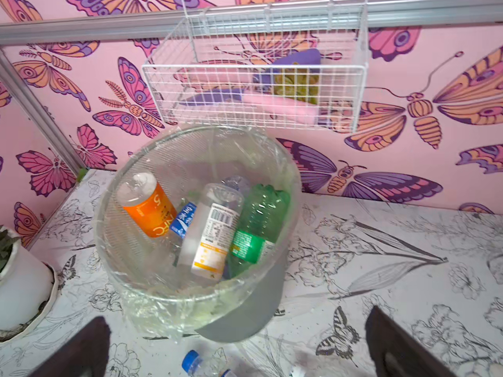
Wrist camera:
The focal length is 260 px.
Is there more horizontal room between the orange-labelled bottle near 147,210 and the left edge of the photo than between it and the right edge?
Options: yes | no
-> no
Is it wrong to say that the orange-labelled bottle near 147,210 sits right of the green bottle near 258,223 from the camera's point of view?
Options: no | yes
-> yes
